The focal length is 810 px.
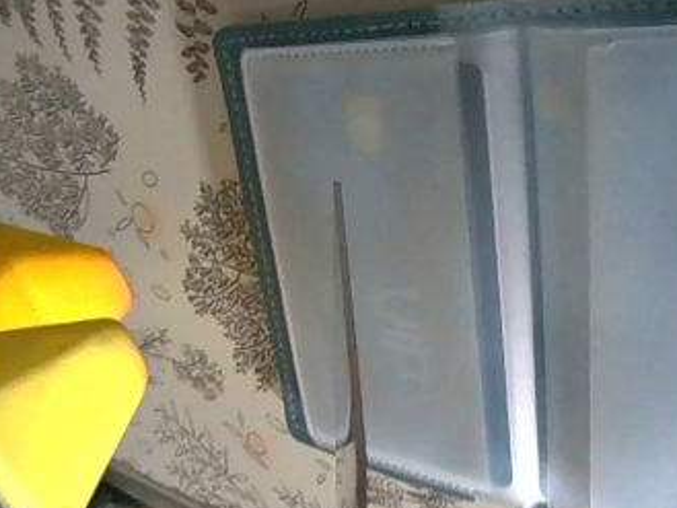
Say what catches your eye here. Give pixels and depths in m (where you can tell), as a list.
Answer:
- holder [651,260]: 0.127 m
- teal-blue credit card [359,506]

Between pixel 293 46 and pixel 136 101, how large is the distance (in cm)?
6.8

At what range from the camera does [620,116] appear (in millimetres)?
122

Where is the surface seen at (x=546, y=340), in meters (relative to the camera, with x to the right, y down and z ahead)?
(0.038, 0.016, 0.145)

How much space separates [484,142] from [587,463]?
0.207 feet

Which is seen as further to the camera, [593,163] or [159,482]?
[159,482]

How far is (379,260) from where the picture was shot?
0.162 metres

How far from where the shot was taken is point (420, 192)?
0.150 m

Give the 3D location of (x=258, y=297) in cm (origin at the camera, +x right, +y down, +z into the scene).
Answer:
(-2.1, 1.1, 20.7)

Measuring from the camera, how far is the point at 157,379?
254 millimetres

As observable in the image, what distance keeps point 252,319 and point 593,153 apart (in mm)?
110

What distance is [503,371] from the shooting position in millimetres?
153

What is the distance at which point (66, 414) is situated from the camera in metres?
0.139

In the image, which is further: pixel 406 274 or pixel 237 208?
pixel 237 208

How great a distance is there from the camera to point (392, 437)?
0.177m

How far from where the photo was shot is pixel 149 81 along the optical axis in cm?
20.4

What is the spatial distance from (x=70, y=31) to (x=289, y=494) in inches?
5.52
